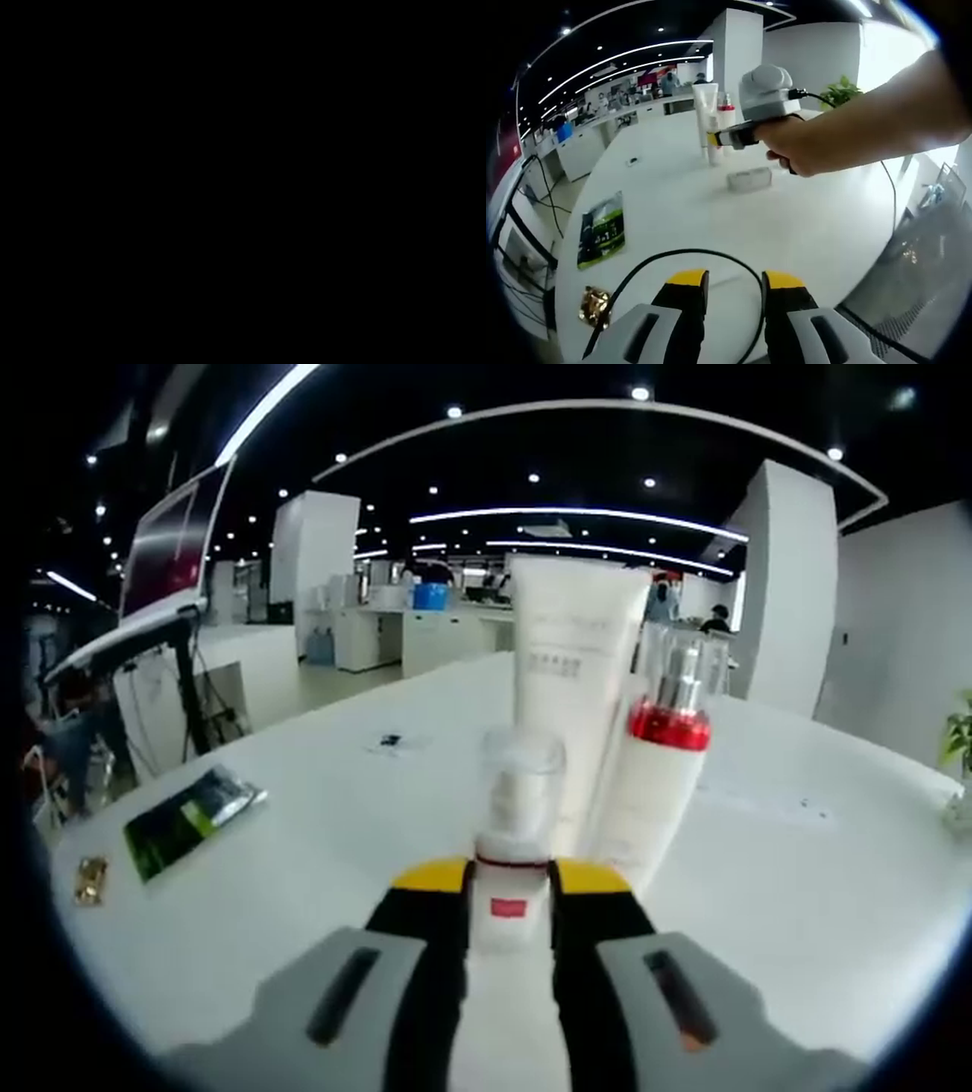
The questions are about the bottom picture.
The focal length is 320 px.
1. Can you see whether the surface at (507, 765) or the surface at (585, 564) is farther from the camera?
the surface at (585, 564)
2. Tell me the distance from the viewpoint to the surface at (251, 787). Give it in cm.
22.7 centimetres
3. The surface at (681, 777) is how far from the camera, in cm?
12.0 centimetres
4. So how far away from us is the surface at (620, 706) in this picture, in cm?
13.6 centimetres
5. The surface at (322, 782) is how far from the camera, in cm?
26.0 centimetres
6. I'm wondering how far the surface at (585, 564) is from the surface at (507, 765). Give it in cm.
9.0 centimetres
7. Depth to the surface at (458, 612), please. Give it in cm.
281.3 centimetres
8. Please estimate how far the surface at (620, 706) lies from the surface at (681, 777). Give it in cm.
4.2 centimetres
